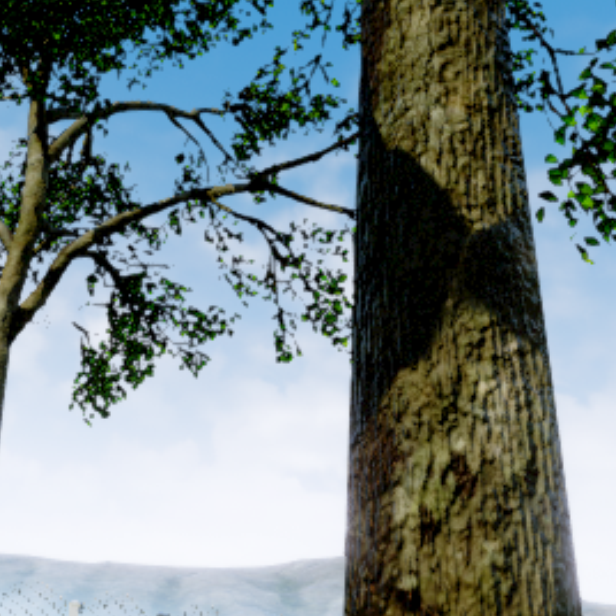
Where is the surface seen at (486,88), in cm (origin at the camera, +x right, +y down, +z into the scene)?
(87, -112, 376)

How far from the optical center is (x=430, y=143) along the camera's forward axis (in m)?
3.59

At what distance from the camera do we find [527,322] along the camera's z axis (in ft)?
11.5

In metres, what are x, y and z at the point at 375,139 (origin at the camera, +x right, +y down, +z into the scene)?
(0.33, -0.89, 3.83)

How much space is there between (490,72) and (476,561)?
2274 mm

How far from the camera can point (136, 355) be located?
2908 cm

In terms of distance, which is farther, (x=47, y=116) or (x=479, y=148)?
(x=47, y=116)

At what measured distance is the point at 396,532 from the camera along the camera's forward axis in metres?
3.15

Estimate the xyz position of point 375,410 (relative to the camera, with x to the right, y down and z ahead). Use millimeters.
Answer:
(266, 414, 3420)

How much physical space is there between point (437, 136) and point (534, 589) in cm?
192

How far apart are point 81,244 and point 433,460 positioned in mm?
21315

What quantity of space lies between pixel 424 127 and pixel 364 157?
1.25ft

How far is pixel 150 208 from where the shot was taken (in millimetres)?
23585

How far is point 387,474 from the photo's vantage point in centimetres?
327

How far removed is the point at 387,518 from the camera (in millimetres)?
3218

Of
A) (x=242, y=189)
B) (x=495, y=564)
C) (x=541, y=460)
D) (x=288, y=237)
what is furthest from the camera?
(x=288, y=237)

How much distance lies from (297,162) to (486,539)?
72.4 ft

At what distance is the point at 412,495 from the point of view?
10.4 ft

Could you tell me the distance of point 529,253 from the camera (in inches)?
143

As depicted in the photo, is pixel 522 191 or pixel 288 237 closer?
pixel 522 191

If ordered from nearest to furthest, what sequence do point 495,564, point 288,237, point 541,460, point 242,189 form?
point 495,564, point 541,460, point 242,189, point 288,237

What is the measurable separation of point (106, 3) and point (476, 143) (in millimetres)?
16103
